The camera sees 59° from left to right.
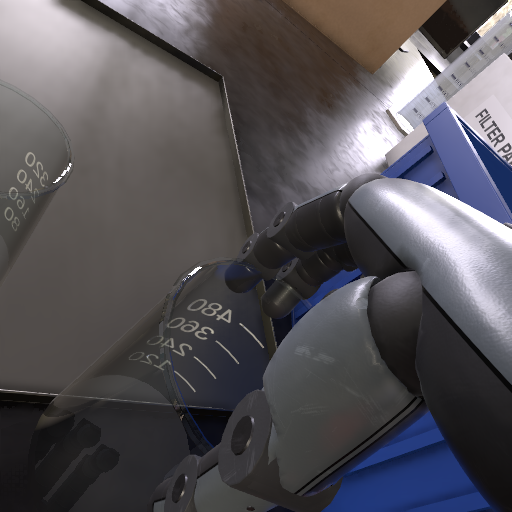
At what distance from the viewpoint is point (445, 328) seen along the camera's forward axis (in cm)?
7.2

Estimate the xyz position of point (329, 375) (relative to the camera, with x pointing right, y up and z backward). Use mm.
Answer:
(14, -23, -87)

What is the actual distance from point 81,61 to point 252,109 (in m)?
0.28

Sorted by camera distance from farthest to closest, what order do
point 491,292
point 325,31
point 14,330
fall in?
point 325,31 > point 14,330 > point 491,292

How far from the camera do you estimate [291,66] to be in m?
0.94

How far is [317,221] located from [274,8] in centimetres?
113.1

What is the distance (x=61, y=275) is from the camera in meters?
0.33

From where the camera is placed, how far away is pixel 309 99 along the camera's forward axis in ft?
2.94

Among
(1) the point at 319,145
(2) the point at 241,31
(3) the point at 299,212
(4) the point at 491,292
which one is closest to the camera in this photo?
(4) the point at 491,292

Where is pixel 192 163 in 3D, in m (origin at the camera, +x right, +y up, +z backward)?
(-0.072, 0.105, -0.511)

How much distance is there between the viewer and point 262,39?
919mm

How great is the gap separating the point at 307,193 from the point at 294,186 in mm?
26

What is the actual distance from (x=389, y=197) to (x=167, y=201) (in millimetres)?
359

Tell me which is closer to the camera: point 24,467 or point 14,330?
point 24,467

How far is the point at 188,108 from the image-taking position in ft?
1.88

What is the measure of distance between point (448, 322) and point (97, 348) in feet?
0.93

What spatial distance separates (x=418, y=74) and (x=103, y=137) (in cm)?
198.4

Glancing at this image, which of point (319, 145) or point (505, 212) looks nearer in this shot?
point (505, 212)

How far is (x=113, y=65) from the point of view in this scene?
519 mm

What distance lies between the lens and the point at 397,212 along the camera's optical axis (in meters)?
0.10

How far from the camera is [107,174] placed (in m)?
0.41

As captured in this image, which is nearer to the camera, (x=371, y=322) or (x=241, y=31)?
(x=371, y=322)

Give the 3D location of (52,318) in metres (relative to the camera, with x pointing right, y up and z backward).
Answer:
(-0.138, -0.042, -0.304)
